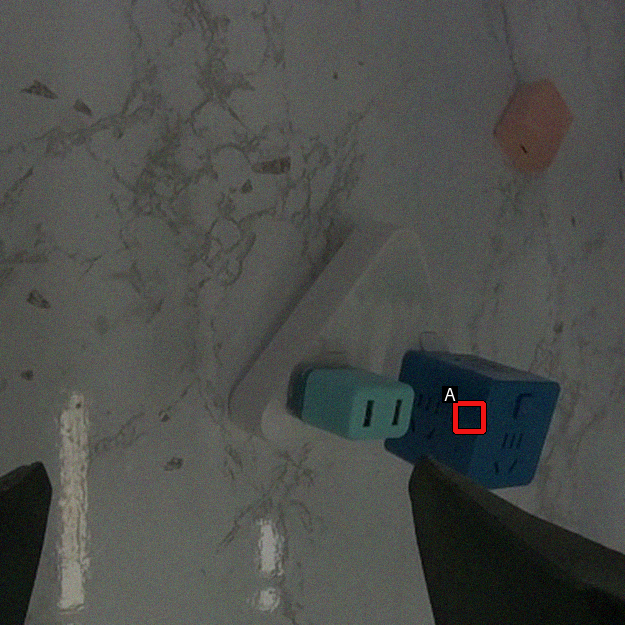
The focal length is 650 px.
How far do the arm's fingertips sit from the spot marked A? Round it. roughly 20 cm
